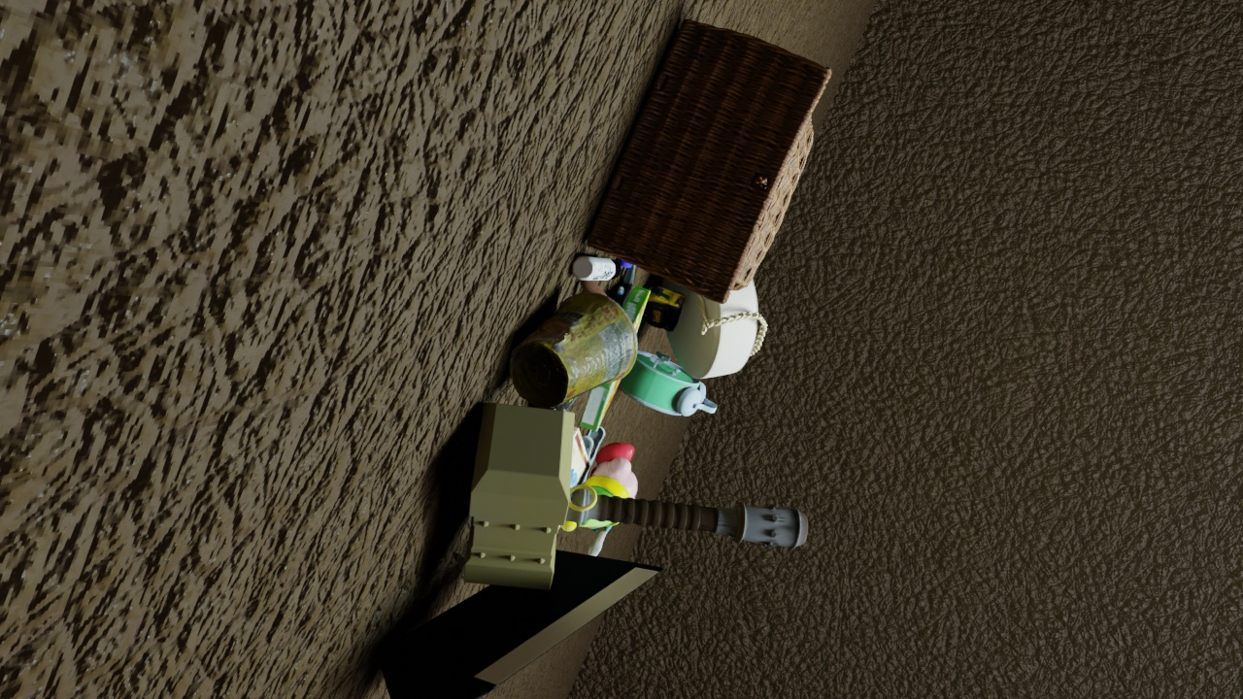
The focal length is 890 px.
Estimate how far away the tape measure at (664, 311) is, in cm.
131.2
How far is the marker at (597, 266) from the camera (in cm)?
95.9
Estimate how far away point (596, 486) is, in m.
1.127
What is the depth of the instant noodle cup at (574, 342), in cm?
86.8
